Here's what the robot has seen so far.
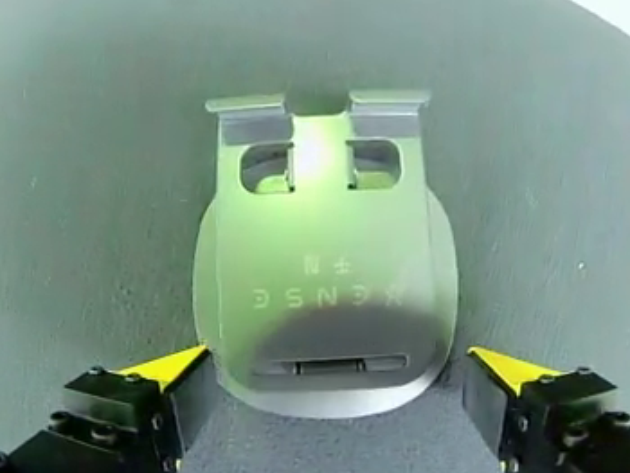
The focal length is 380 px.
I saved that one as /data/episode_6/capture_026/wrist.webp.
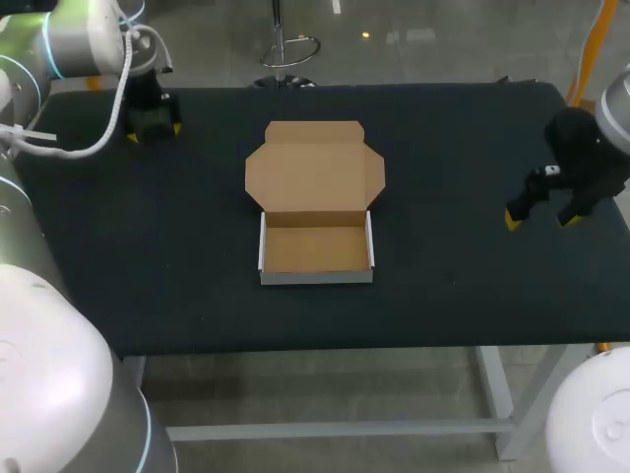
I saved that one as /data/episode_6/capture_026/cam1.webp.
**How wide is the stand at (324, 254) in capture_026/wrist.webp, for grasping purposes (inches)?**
Around 3 in.

